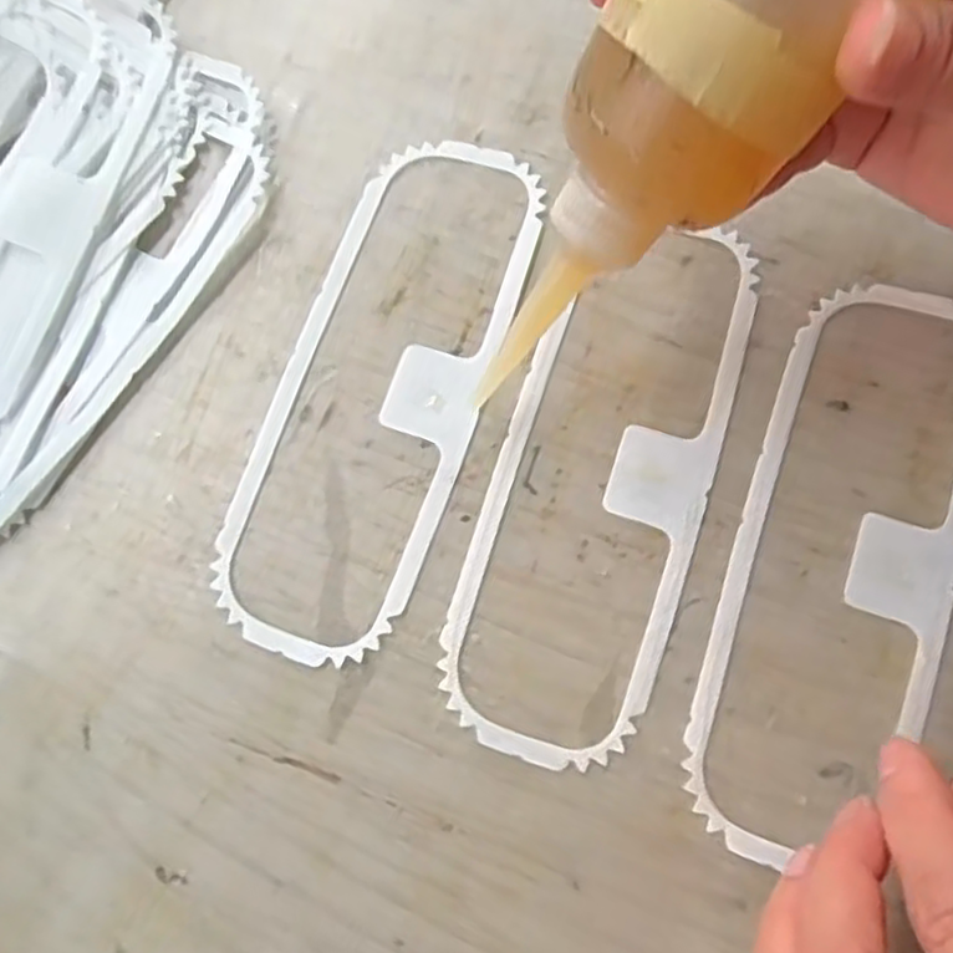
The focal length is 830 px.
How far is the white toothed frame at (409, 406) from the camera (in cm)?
28.8
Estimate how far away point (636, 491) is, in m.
0.28
